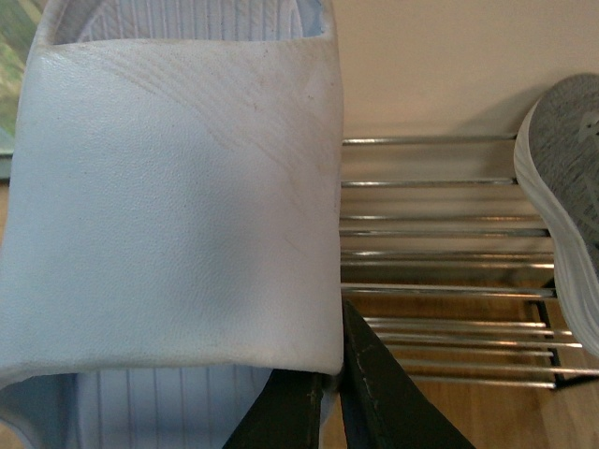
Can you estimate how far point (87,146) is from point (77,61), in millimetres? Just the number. 19
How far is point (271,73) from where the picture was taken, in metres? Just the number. 0.080
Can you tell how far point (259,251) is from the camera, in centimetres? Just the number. 7.1
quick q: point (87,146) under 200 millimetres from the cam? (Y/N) Y
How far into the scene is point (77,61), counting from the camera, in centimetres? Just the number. 7.7
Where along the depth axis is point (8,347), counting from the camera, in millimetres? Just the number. 64
